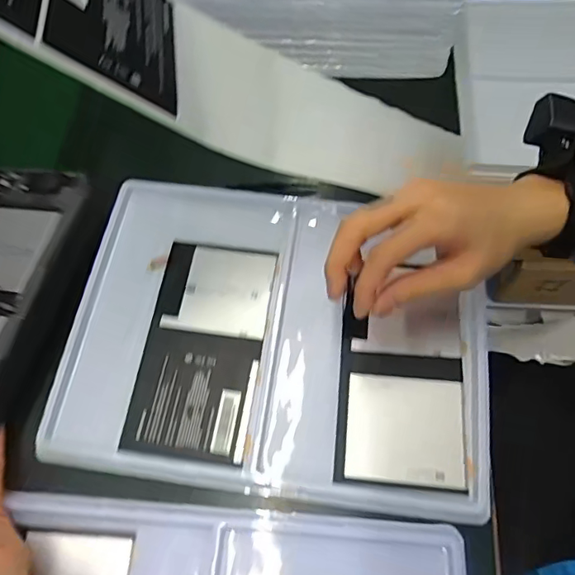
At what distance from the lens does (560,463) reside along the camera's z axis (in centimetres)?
39.2

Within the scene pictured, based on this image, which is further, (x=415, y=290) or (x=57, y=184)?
(x=57, y=184)

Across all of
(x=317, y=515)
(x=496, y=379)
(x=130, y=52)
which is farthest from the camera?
(x=496, y=379)

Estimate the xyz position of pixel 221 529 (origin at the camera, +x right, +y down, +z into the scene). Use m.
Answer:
(-0.044, 0.162, 0.339)

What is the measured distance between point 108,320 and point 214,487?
0.153 metres

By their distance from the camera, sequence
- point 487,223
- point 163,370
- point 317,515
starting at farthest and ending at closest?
1. point 163,370
2. point 317,515
3. point 487,223

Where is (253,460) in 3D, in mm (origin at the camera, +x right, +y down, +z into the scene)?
(-24, 122, 357)

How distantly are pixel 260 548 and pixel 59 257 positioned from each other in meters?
0.257

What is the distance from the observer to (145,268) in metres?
0.427

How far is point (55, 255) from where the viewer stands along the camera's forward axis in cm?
38.7

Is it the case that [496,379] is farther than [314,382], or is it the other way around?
[496,379]

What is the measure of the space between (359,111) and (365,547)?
324 mm

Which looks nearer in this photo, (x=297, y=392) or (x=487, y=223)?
(x=487, y=223)

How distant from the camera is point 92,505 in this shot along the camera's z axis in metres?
0.350

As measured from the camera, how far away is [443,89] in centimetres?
54.0

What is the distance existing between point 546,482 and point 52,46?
431 mm

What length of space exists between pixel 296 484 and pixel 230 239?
0.206m

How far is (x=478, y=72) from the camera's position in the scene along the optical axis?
68.0 cm

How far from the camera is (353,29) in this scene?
485 mm

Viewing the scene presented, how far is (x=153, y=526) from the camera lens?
343 millimetres

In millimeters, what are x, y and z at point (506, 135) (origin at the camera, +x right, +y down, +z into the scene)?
(323, -224, 749)

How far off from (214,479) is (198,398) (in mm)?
59

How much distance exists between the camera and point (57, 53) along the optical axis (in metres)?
0.234
